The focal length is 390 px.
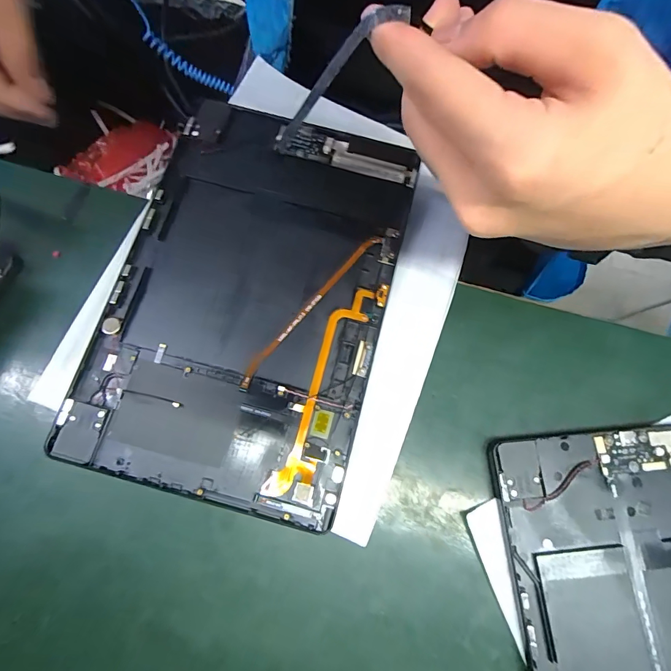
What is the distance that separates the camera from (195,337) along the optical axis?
22.3 cm

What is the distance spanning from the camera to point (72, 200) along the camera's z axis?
0.811 ft

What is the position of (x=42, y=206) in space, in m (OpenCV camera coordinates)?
(-0.186, -0.082, 0.245)

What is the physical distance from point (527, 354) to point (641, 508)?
0.10 m

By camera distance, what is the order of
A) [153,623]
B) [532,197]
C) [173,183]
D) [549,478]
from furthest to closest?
[173,183] > [549,478] > [153,623] > [532,197]

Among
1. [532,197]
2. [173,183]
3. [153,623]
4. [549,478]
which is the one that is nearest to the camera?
[532,197]

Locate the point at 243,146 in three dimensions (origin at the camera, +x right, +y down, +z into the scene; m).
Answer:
(-0.061, -0.125, 0.255)

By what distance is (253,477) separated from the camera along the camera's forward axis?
20.4 centimetres

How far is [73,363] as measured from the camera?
8.48 inches

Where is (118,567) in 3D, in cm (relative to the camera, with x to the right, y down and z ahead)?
(-10.8, 11.5, 19.2)

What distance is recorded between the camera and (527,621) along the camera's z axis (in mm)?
189

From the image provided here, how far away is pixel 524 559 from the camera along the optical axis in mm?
198

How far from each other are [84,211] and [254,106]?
15.1 centimetres

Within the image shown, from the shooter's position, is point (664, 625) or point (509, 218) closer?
point (509, 218)

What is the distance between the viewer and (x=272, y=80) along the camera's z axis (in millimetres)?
302

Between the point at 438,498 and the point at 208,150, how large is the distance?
0.25 meters

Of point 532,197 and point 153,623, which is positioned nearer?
point 532,197

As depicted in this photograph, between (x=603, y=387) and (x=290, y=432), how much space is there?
0.594 feet

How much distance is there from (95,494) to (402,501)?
0.16m

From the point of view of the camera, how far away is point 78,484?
0.660 feet

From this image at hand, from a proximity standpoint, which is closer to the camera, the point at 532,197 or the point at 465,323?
the point at 532,197

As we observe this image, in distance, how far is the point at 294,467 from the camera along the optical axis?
0.671 ft

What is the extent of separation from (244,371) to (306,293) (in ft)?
0.19
